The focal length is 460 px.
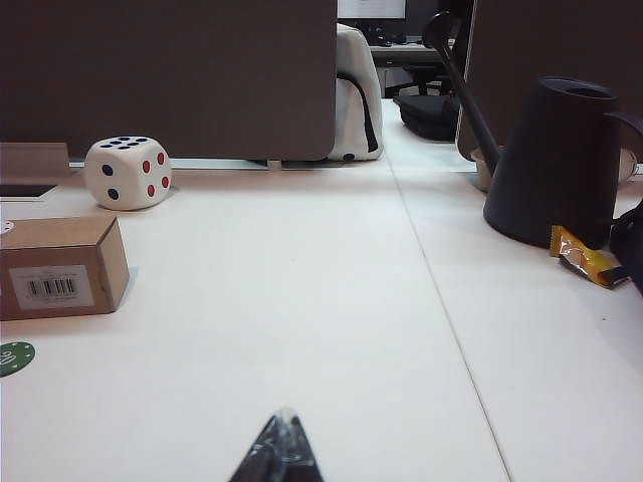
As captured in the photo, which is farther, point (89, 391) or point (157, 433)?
point (89, 391)

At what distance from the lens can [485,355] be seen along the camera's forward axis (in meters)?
0.355

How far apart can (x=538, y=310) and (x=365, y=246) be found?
19.1cm

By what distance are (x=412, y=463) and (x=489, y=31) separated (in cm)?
59.3

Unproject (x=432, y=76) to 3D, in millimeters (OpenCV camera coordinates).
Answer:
(694, -1075, 3027)

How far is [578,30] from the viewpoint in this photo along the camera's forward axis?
2.073 feet

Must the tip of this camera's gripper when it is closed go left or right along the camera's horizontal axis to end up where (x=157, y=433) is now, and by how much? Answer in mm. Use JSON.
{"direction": "left", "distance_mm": 97}

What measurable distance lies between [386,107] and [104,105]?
76.0cm

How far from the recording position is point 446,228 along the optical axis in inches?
22.26

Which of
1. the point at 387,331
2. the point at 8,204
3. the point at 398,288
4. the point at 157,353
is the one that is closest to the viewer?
the point at 157,353

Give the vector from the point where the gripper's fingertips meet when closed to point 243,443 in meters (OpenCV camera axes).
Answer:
(-0.042, 0.087, 0.185)

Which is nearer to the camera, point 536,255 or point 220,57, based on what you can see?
point 536,255

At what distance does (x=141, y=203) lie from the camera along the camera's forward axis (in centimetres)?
60.0

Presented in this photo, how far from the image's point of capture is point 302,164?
0.795 metres

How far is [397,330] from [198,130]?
0.499 meters

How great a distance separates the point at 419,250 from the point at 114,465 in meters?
0.355

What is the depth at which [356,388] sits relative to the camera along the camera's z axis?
322mm

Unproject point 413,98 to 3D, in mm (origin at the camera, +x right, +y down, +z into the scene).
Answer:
(198, -323, 1052)

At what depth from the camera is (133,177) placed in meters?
0.579

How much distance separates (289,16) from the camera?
649 millimetres

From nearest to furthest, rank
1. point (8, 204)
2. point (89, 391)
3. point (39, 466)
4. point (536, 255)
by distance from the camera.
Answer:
point (39, 466) < point (89, 391) < point (536, 255) < point (8, 204)

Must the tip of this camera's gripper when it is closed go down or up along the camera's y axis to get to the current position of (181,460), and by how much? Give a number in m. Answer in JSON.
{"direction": "down", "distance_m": 0.093}

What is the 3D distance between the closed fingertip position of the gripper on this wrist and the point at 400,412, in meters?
0.229

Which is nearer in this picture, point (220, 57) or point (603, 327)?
point (603, 327)

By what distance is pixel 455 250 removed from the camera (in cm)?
51.3

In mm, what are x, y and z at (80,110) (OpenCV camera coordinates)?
(-380, -199, 709)

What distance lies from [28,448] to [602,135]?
552 mm
